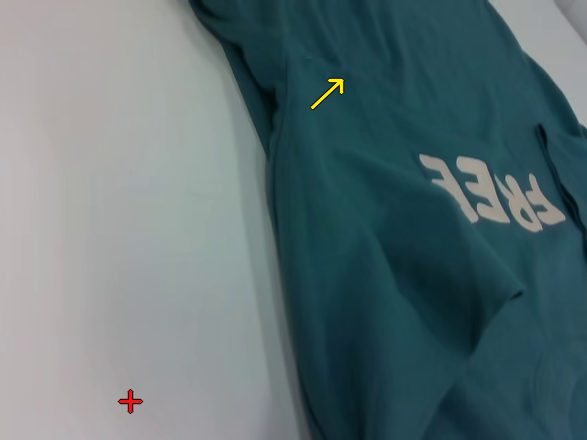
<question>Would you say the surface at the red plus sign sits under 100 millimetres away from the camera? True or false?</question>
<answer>False.</answer>
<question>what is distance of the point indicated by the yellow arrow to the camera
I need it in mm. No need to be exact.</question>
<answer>367</answer>
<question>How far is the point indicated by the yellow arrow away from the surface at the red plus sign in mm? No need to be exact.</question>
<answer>255</answer>
